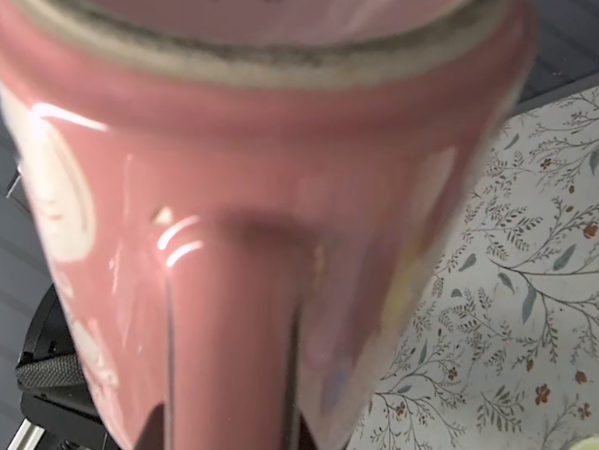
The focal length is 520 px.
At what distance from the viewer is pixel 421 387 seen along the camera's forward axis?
2.206 feet

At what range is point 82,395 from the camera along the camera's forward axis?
26.6cm

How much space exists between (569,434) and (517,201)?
26.9cm

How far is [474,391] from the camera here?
23.19 inches

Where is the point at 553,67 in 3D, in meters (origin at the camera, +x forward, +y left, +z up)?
(0.709, -0.324, 0.196)

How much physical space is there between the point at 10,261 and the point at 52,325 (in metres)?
0.53

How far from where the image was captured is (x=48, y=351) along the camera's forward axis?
0.26m

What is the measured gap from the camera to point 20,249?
0.71 m

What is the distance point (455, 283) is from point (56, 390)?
0.54m

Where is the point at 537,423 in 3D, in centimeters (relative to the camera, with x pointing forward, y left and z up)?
(50.5, -19.4, -15.0)

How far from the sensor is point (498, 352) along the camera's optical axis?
58.1 centimetres

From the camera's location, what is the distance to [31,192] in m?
0.07

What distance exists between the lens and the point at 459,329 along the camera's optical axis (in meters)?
0.66

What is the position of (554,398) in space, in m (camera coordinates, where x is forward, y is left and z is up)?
(0.499, -0.207, -0.129)

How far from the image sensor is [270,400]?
0.203 ft
